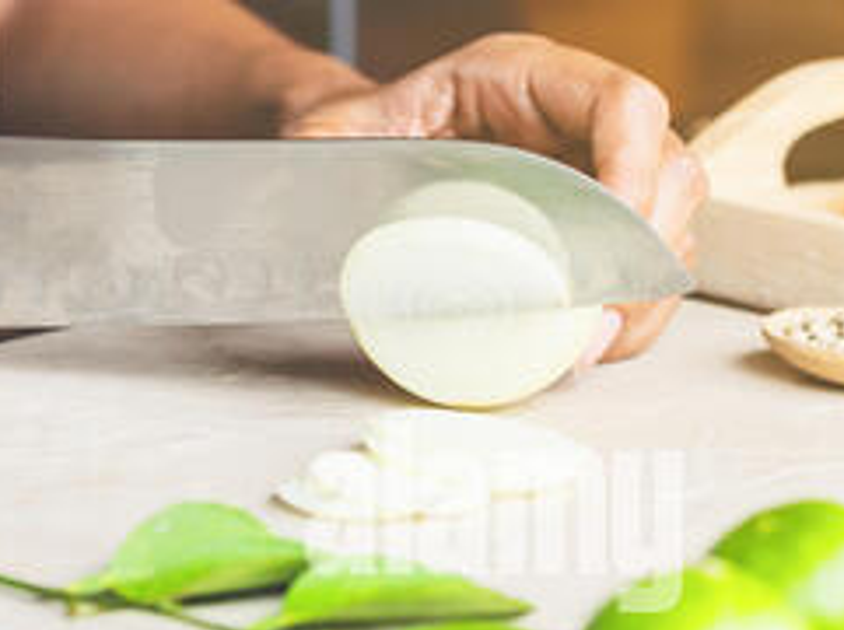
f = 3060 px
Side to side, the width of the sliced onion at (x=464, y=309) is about 6.2 cm.
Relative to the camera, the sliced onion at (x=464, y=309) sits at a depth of 73.9 cm.
